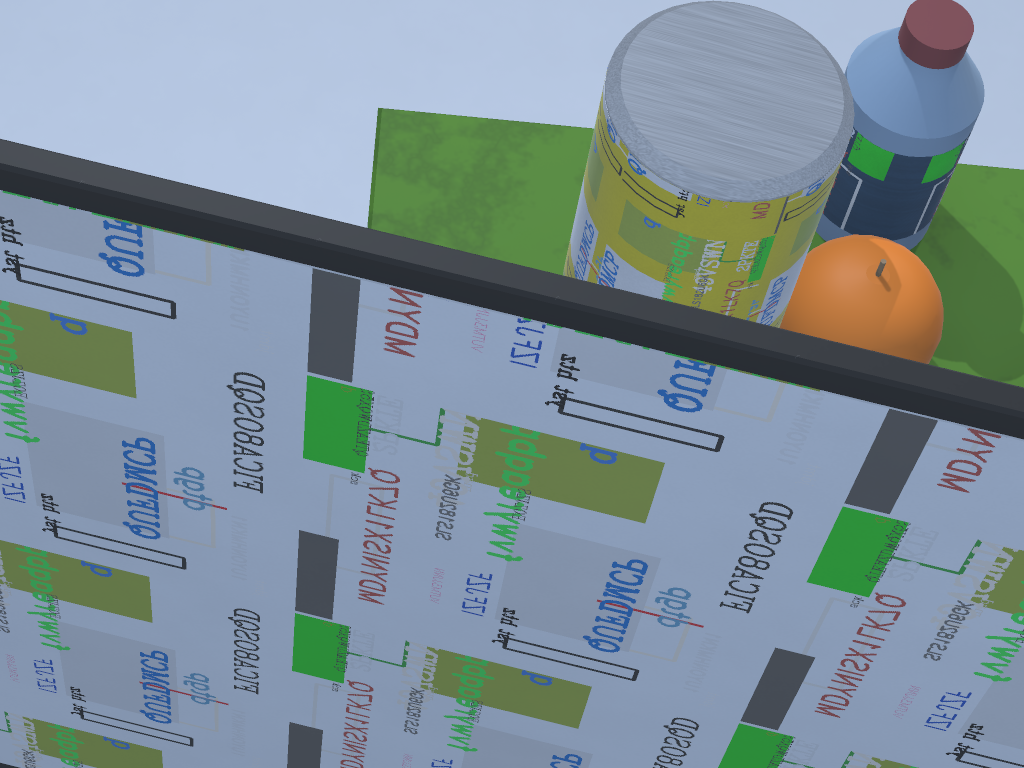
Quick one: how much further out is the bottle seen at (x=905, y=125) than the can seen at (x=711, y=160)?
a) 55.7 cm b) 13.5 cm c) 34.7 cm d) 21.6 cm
c)
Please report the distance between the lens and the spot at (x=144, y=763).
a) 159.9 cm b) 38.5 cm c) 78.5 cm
c)
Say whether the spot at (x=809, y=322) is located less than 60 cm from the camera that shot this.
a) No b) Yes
a)
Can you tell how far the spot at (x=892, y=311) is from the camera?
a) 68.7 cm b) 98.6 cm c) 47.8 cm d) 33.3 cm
b)
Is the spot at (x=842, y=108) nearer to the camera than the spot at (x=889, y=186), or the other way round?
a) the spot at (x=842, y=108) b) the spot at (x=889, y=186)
a)
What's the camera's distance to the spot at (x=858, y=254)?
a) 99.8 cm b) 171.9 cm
a)
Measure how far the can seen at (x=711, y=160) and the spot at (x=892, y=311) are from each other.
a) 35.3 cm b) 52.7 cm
a)
